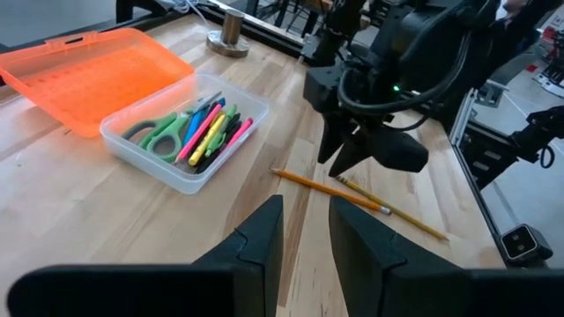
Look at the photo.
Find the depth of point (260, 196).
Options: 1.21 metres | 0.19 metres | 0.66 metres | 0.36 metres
0.36 metres
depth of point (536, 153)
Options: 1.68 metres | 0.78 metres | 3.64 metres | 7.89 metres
0.78 metres
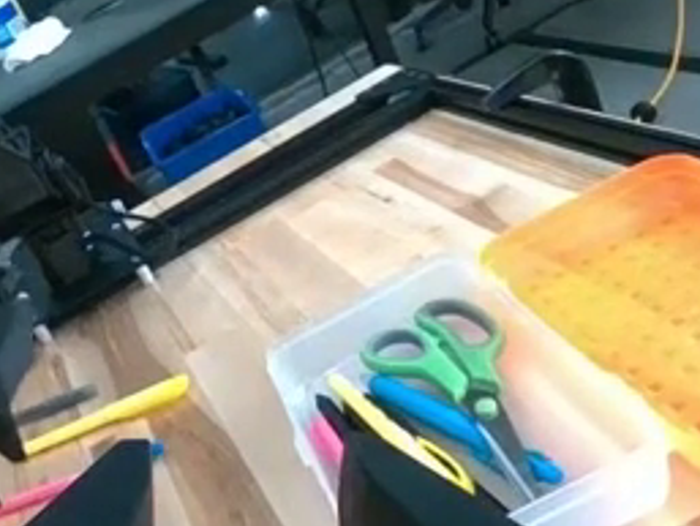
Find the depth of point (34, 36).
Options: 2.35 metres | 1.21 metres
1.21 metres
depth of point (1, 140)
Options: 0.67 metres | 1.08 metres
0.67 metres
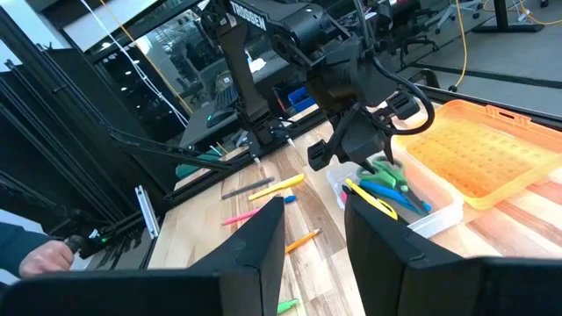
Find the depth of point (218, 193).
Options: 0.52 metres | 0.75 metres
0.75 metres
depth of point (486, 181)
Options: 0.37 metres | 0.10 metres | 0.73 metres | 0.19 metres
0.37 metres
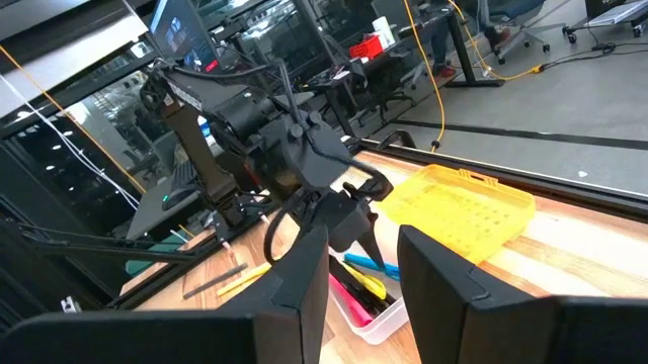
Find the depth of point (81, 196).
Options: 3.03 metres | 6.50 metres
3.03 metres
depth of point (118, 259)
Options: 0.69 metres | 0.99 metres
0.69 metres
